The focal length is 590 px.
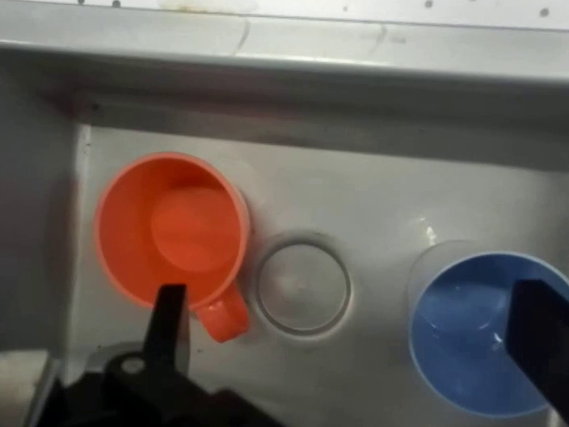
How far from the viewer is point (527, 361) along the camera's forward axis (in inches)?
6.19

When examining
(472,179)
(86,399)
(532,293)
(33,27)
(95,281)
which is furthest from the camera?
(95,281)

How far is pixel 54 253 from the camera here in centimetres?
25.5

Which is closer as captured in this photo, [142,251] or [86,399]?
[86,399]

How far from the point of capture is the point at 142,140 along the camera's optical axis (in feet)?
0.855

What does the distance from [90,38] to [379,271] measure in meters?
0.142

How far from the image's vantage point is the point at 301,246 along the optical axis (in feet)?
0.829

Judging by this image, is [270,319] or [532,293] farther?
[270,319]

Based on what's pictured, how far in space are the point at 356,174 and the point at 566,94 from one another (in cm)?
9.0

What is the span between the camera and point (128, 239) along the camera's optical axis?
238 millimetres

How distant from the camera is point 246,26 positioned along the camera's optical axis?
179mm

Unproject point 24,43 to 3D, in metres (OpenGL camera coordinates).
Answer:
(-0.085, 0.055, -0.191)

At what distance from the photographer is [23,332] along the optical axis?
0.240 m

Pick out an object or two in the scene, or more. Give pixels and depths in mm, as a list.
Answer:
- sink (300, 38): 177 mm

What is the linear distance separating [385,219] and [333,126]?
4.4 cm

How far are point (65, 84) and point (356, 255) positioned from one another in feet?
0.452

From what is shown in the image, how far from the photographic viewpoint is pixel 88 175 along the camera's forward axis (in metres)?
0.264

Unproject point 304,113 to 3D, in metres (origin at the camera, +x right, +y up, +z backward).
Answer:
(0.008, 0.040, -0.243)
